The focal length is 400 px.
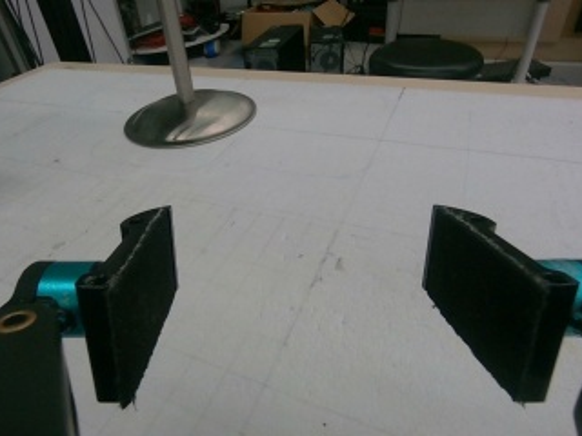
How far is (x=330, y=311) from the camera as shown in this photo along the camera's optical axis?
8.61 inches

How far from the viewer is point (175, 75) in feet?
1.332

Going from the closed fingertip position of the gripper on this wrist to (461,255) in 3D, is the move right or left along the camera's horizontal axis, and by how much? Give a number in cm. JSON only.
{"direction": "right", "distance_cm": 3.8}

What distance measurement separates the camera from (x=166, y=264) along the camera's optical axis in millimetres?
96

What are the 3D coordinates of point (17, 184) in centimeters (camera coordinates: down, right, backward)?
(-3.1, -25.4, -34.6)

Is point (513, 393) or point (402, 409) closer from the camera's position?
point (513, 393)

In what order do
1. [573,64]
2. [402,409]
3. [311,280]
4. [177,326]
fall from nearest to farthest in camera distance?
[402,409]
[177,326]
[311,280]
[573,64]

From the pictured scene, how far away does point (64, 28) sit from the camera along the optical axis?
1300mm

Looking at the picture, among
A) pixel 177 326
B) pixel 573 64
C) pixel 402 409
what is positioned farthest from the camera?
pixel 573 64

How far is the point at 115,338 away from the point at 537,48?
98.92 inches

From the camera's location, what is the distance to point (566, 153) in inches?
12.99

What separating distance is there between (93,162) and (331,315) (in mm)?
283

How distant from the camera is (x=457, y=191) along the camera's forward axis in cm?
29.8

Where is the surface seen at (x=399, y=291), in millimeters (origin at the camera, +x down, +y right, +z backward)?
(42, 60, -228)

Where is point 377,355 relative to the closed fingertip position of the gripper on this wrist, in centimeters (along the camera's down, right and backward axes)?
(6.1, 4.2, -8.4)

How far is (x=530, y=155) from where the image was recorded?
1.088ft

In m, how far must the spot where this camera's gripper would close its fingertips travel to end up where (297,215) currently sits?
0.175

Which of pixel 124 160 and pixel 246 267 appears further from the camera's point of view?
pixel 124 160

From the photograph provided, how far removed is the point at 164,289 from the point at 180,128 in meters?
0.338

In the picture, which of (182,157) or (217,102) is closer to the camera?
(182,157)

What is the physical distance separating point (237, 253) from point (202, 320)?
5.5cm

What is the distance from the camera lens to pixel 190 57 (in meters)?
2.982

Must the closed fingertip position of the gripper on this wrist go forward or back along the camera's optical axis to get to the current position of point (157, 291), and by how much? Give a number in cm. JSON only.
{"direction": "back", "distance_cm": 2.5}

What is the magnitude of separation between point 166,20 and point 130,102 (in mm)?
152

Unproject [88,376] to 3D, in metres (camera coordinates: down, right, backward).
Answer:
(0.081, -0.103, -0.192)

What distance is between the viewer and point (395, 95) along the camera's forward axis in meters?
0.445

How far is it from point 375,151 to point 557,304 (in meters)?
0.293
